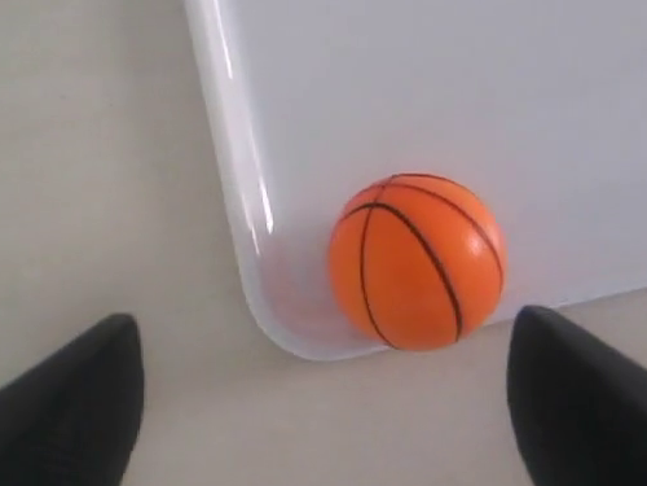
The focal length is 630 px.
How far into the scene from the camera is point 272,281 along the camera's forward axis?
0.808 feet

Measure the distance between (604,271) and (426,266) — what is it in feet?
0.340

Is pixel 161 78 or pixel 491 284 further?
pixel 161 78

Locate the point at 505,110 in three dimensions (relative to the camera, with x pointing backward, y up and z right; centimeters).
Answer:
(-25.8, 5.4, 7.4)

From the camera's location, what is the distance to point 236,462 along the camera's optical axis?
240 millimetres

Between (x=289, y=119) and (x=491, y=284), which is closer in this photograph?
(x=491, y=284)

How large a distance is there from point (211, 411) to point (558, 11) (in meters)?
0.213

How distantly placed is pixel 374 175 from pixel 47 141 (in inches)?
5.05

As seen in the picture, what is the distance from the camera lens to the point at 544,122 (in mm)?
258

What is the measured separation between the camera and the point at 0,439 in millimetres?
74

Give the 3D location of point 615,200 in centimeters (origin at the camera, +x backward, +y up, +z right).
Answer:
(-25.6, 1.7, 11.7)

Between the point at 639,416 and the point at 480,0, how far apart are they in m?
0.220

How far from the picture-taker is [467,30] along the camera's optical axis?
260 mm

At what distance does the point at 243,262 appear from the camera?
0.246m

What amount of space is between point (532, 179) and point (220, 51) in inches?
5.33

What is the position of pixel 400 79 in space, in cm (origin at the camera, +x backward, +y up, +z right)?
(-25.6, 6.6, 3.1)

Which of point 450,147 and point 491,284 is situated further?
point 450,147

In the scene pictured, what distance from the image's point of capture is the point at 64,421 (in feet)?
0.284

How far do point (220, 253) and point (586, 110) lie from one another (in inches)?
6.27

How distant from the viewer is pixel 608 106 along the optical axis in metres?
0.260

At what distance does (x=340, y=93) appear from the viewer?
0.254m
